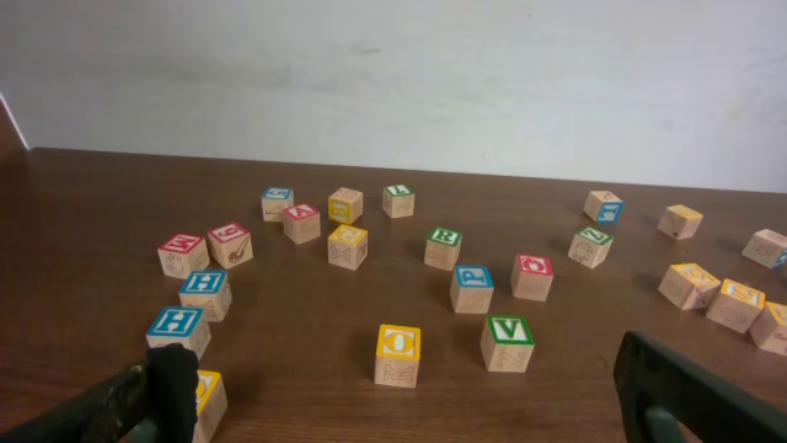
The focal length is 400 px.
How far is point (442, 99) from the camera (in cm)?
57.4
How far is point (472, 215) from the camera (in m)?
0.520
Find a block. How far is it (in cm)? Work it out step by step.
Pixel: (397, 361)
Opposite edges: (394, 385), (401, 326)
Size in pixels = sqrt((401 - 394)**2 + (385 - 326)**2) = 59 px
Actual size ~ 4.2 cm
Depth = focal length * actual size / size in pixels = 400 * 4.2 / 59 = 28.5 cm
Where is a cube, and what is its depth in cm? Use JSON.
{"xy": [185, 259], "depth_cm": 36.9}
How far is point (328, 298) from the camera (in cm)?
36.8
